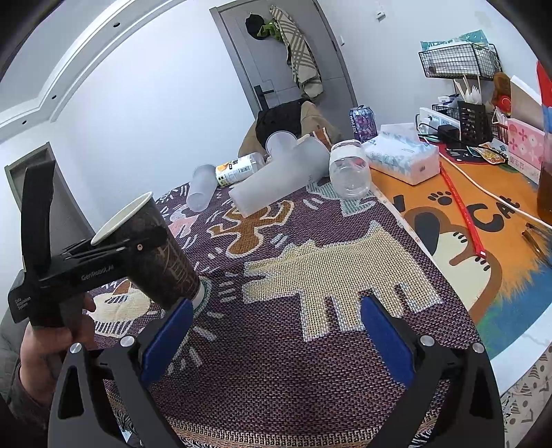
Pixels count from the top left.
Is the separation between the surface at 111,309 and the camera under 10cm?
Answer:
No
Need the camera-distance difference: the surface at 222,257 minus the surface at 421,385. Give it in centimeters.
Answer:
Approximately 25.9cm
Tell me if the surface at 228,292 is beyond 10cm from the camera.
Answer:
Yes
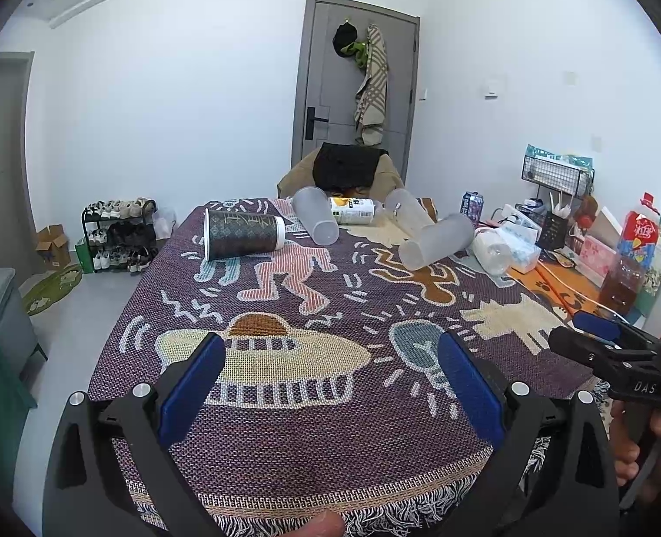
Is the separation between the surface at 155,78 and the camera under 60cm?
Answer:
No
Need the camera-distance difference: the surface at 217,130 minus the surface at 234,393. Give it in centimeters.
Answer:
Approximately 130.3cm
Tell me if the surface at 270,55 is beyond 68cm from the camera.
Answer:
Yes
